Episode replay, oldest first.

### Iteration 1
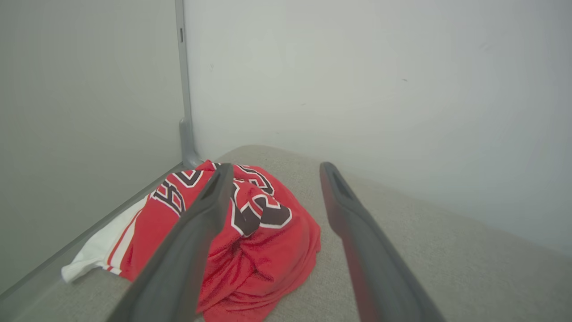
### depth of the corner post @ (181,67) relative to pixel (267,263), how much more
The gap is 18.6 in.


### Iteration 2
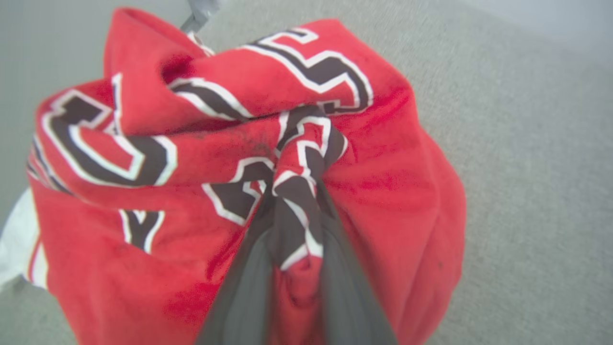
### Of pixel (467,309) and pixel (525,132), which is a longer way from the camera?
Looks like pixel (525,132).

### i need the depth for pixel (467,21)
About 8.0 in from the camera.

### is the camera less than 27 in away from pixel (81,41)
Yep.


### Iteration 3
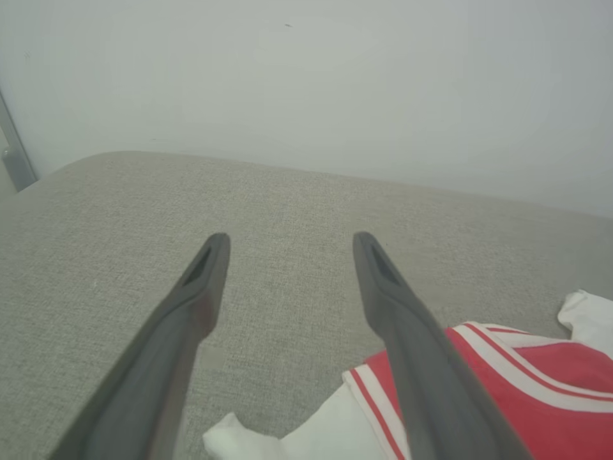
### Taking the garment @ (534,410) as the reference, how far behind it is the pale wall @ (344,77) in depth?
Roughly 13.7 in farther from the camera.

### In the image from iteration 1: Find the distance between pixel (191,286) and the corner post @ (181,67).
Just about 29.0 in.


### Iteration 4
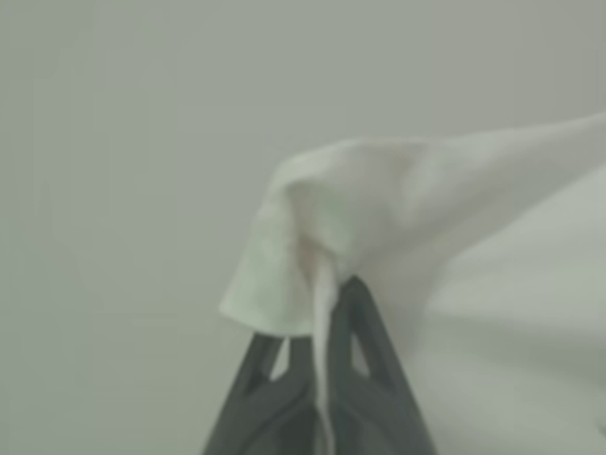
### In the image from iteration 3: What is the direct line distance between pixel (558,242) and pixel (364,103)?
About 14.2 in apart.

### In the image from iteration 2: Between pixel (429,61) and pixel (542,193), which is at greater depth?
Pixel (429,61), by depth.

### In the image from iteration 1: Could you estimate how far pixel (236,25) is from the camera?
Pixel (236,25) sits about 22.3 in away.

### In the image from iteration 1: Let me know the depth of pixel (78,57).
Maybe 16.6 in.

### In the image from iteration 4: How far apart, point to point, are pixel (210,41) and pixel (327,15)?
My estimate is 3.1 in.

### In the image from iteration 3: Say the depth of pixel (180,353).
Maybe 2.7 in.

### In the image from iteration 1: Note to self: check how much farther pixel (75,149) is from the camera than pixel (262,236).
Roughly 11.0 in.

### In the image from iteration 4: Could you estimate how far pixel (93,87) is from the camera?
17.2 in from the camera.

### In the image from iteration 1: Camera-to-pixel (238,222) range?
Approximately 7.8 in.

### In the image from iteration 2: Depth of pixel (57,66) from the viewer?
Somewhere near 14.6 in.

